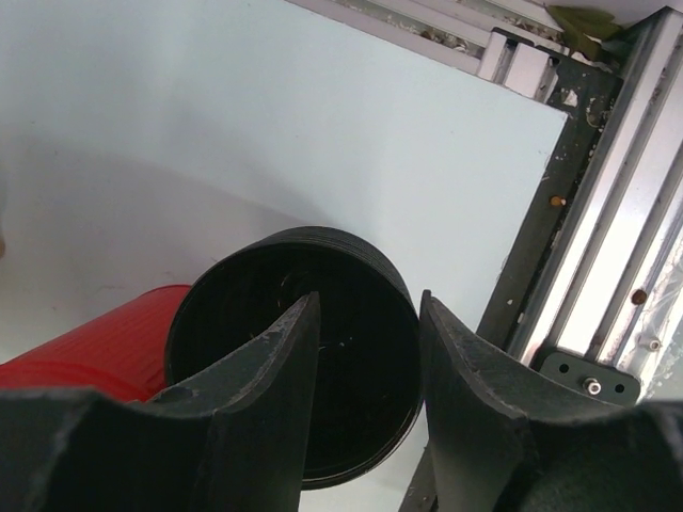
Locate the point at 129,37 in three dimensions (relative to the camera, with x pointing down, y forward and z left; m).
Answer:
(-0.133, 0.287, 0.128)

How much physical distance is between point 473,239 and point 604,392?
0.133 metres

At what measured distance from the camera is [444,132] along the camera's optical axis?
28.2 cm

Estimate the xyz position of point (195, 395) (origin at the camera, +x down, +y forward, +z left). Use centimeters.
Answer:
(2.3, 7.7, 2.4)

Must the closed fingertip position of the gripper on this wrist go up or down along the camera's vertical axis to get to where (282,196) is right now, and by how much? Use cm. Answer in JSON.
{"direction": "up", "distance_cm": 5.4}

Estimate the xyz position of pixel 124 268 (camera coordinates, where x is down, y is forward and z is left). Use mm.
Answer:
(8, 307, 140)

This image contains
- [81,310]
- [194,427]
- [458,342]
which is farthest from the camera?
[81,310]

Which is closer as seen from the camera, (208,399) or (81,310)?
(208,399)

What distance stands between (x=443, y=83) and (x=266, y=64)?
109 mm

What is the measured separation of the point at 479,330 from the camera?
0.310 metres

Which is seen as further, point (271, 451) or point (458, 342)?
point (458, 342)

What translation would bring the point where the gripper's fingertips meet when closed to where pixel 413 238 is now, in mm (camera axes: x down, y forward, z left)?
(-28, 143, -37)

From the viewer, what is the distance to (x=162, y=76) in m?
0.289

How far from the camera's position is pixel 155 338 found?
21.2 centimetres

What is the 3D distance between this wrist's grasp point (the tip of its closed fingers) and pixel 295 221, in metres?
0.156

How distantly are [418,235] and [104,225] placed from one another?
0.662 feet

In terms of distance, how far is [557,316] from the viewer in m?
0.294

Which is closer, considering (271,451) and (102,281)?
(271,451)

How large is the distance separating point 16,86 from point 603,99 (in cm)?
37.1

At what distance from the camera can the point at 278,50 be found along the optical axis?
0.282 m

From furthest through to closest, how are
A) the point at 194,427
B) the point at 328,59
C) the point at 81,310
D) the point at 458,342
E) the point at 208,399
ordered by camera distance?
the point at 81,310 → the point at 328,59 → the point at 458,342 → the point at 208,399 → the point at 194,427

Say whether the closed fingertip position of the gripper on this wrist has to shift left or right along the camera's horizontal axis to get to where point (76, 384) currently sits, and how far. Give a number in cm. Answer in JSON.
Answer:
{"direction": "left", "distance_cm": 10.0}

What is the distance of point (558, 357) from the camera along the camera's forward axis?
289 mm

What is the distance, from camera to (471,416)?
0.240ft

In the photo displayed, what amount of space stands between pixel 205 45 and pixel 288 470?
265 mm

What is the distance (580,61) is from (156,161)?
279 millimetres

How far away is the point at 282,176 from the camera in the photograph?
0.293 m
